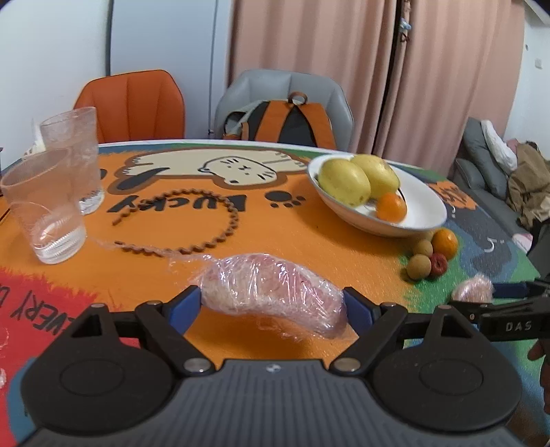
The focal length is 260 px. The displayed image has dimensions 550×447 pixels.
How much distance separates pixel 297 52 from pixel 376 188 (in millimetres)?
1350

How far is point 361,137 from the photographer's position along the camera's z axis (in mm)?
1563

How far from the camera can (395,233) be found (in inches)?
10.24

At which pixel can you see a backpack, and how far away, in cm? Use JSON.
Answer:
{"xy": [285, 120], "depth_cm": 74.6}

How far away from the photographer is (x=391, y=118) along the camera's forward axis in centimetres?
145.8

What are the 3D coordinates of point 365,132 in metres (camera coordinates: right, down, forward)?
(0.619, -0.641, 1.539)

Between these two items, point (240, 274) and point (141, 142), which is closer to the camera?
point (240, 274)

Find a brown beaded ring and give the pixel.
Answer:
(193, 226)

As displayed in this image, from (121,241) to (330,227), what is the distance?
9.29 inches

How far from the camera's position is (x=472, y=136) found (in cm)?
154.8

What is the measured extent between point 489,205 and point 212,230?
1951 millimetres

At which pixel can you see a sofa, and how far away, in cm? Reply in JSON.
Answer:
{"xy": [487, 165], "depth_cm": 145.0}

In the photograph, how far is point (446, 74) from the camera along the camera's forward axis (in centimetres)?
125.4

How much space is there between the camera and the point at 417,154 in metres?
1.648

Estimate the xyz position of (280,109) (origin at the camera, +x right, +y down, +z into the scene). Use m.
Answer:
(0.026, -0.383, 0.762)

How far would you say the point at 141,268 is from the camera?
212 millimetres

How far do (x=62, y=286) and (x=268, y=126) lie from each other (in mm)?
689

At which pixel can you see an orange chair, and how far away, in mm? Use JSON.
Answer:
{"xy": [130, 102], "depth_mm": 820}

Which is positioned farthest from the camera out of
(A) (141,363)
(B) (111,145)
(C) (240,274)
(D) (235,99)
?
(D) (235,99)

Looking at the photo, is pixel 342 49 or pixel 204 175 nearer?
pixel 204 175

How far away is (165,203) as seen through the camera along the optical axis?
0.984 ft
